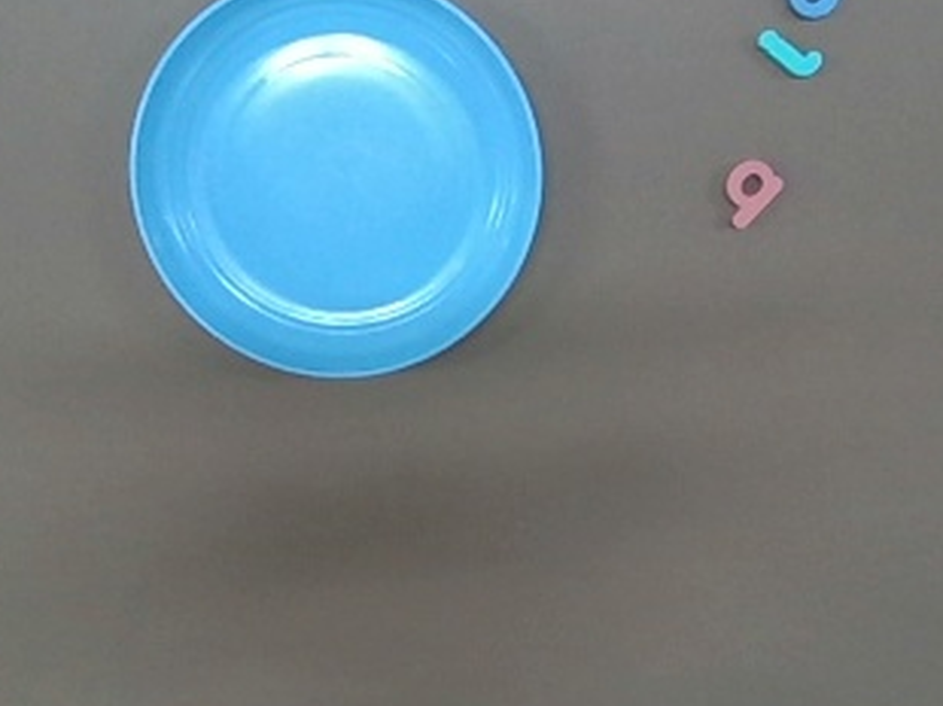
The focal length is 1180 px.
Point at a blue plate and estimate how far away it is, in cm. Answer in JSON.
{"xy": [336, 150], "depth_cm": 58.4}
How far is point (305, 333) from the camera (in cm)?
59.2
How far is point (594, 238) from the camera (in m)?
0.600
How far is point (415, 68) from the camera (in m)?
0.576
